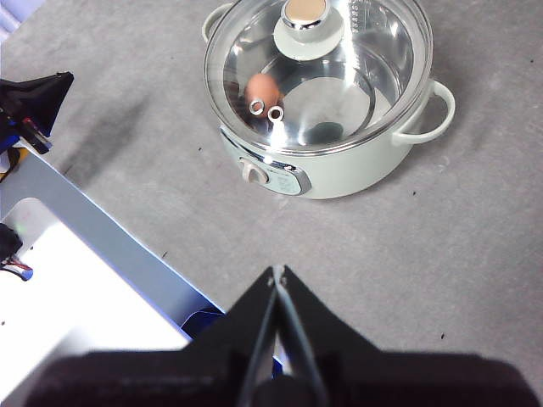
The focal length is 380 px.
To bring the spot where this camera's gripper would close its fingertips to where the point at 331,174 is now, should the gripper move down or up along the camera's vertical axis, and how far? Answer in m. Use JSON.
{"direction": "up", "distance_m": 0.055}

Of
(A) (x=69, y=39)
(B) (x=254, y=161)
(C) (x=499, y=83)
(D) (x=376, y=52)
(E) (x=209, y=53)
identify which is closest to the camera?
(B) (x=254, y=161)

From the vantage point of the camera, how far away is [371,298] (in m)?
0.439

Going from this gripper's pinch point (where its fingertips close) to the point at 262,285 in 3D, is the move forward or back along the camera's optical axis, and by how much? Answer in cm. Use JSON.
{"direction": "back", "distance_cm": 2.2}

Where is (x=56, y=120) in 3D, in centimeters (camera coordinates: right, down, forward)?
(-36.0, -13.2, 62.3)

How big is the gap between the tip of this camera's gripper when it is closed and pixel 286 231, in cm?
35.3

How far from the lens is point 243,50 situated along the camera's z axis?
470 millimetres

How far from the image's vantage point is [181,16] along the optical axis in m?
0.656

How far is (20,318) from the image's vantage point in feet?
1.656

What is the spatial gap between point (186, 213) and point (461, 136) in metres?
0.371

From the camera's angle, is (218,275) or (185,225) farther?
(185,225)

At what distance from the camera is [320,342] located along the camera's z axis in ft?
0.270

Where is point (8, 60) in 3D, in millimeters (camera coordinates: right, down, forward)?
(-492, -259, 697)

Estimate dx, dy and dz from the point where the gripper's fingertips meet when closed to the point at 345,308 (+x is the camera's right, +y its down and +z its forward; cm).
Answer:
(7.8, 9.6, 30.7)

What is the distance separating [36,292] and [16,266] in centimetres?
5.0

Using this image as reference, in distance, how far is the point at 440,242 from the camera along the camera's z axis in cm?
44.5

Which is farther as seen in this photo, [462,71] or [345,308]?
[462,71]

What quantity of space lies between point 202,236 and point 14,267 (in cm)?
26.5

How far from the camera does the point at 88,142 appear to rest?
59.6 cm

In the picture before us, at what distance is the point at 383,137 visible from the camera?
369 millimetres

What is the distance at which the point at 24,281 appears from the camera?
52.2 cm

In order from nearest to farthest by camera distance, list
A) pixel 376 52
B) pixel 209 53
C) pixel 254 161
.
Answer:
pixel 254 161 → pixel 209 53 → pixel 376 52

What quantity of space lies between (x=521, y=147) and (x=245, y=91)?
1.112ft

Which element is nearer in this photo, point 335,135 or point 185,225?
point 335,135

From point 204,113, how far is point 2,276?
36.2 centimetres

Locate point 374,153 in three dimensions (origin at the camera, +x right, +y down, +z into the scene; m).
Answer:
(0.097, -0.050, 0.386)

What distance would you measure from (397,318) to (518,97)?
32.1 centimetres
